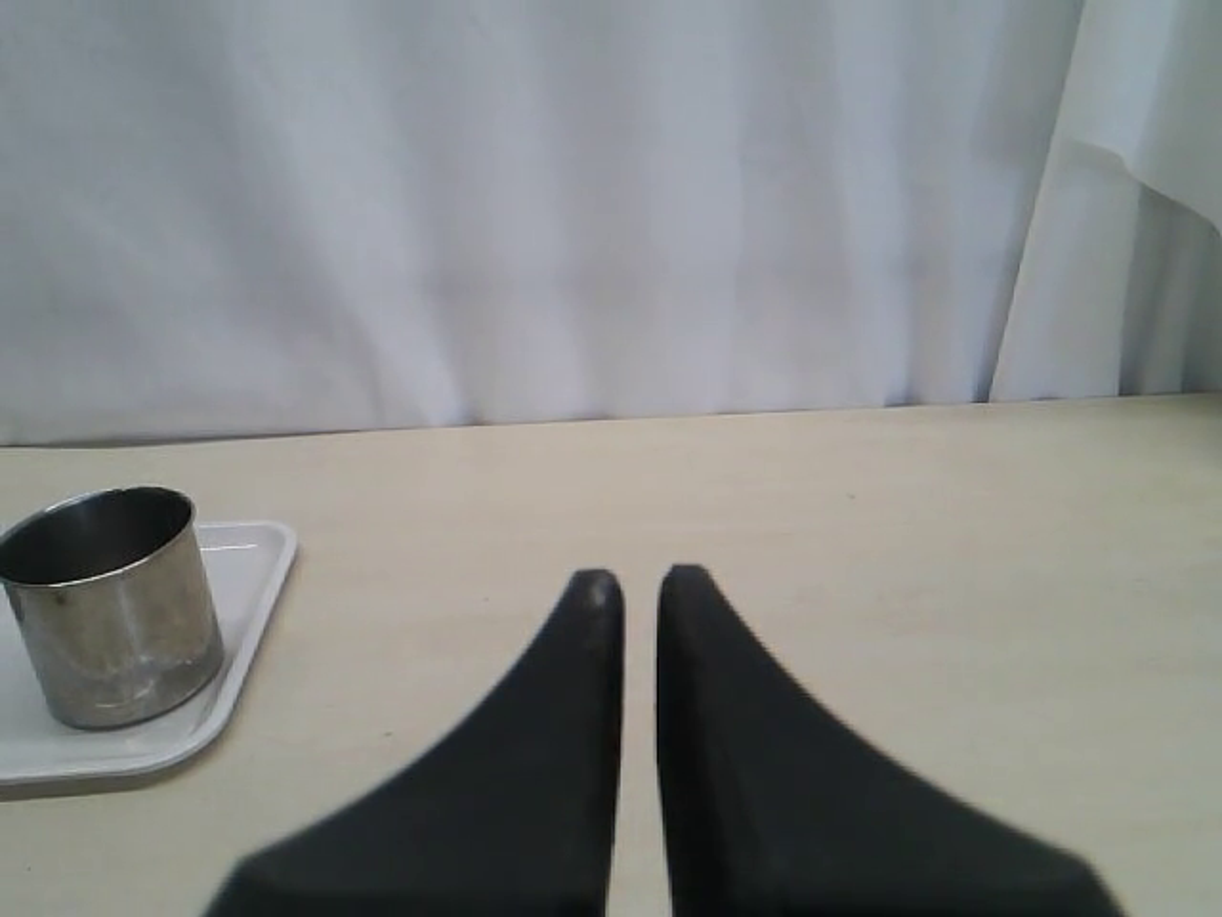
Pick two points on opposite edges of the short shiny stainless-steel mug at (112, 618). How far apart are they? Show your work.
Real span ≈ 11.0 cm
Opposite edges: (87, 496), (134, 722)
Span in the image = √((134 - 87)² + (722 - 496)²) = 231 px
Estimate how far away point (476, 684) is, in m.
0.447
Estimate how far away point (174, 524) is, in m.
0.457
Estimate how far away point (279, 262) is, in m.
0.659
